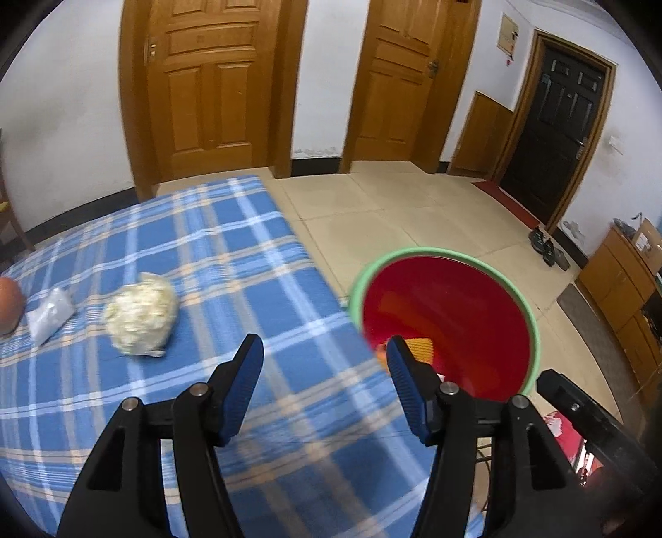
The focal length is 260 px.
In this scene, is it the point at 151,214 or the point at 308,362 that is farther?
the point at 151,214

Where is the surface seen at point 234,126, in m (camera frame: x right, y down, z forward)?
(-0.591, -0.938, 1.340)

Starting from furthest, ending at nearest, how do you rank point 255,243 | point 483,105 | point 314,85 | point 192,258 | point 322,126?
point 483,105, point 322,126, point 314,85, point 255,243, point 192,258

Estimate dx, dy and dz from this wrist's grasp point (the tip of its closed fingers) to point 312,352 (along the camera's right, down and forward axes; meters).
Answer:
(-0.011, 0.024, 0.054)

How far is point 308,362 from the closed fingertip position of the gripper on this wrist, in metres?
0.06

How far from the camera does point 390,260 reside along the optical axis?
0.30 meters

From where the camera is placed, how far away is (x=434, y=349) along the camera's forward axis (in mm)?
445

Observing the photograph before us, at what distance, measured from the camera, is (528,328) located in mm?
241

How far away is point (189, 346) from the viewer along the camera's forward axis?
17.1 cm

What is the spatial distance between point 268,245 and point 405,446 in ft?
0.72

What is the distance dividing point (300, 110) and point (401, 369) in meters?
1.52

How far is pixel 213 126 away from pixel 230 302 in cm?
156.5

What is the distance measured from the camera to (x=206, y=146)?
4.450ft

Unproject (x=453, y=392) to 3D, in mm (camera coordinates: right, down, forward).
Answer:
(42, 39, 70)

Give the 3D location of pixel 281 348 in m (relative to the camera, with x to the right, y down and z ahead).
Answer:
(-0.034, 0.056, 0.183)

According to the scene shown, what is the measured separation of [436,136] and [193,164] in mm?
1908

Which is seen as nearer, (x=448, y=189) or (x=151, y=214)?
(x=151, y=214)

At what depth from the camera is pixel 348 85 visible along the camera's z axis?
3.993ft

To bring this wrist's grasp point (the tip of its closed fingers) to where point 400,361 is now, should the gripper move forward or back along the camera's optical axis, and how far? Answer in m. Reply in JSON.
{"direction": "back", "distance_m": 0.034}

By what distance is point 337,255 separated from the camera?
1115 mm

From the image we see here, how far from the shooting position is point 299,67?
1.03m

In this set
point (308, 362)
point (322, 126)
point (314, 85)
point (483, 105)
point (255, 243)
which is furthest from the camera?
point (483, 105)

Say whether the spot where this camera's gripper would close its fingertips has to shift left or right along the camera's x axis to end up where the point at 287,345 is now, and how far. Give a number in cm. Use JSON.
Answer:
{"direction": "left", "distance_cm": 3.0}

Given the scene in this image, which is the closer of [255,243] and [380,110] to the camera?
[255,243]

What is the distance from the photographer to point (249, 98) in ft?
4.07

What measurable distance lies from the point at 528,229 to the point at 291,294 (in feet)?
7.70

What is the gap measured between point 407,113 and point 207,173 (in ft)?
5.36
